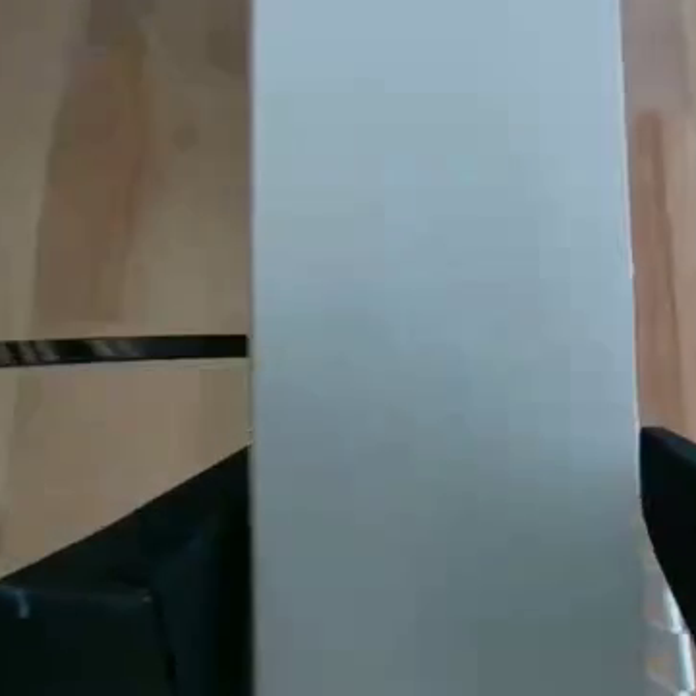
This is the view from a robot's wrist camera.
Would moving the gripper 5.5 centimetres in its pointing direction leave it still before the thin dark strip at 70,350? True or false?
True.

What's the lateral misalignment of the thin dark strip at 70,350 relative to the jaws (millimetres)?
Left by 115 millimetres.

